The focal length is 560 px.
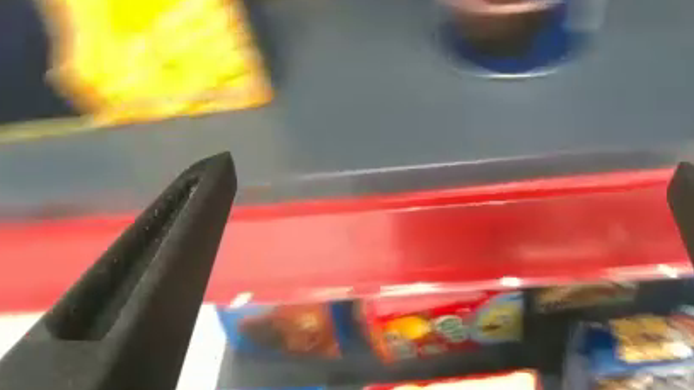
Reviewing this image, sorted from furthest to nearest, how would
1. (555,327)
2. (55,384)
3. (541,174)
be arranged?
(555,327) → (541,174) → (55,384)

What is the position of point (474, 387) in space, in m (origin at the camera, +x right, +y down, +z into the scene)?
(0.088, 0.132, 0.372)

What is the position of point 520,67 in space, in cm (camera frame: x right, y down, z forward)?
(7.2, -5.3, 22.6)

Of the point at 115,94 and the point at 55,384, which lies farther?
the point at 115,94

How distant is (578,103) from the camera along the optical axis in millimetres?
215

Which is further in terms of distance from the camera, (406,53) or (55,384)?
(406,53)

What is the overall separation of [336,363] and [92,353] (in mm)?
465

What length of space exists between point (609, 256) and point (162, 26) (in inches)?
7.72

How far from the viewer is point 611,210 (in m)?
0.20

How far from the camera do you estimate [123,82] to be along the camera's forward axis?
0.807 ft

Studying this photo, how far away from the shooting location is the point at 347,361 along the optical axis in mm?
523

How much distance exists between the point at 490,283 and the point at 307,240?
0.07 m

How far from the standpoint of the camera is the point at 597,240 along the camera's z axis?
0.671ft

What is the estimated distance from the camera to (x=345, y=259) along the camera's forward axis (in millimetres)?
224

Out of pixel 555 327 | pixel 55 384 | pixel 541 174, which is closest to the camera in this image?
pixel 55 384

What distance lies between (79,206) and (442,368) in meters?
0.36

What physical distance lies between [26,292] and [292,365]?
0.33 m

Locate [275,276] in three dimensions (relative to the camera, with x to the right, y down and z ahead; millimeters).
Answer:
(-29, 34, 232)

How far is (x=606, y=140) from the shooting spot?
0.20 m

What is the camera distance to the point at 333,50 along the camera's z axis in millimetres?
266

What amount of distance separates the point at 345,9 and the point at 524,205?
143 mm

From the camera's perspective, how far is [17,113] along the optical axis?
0.851 ft

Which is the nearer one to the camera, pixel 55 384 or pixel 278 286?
pixel 55 384
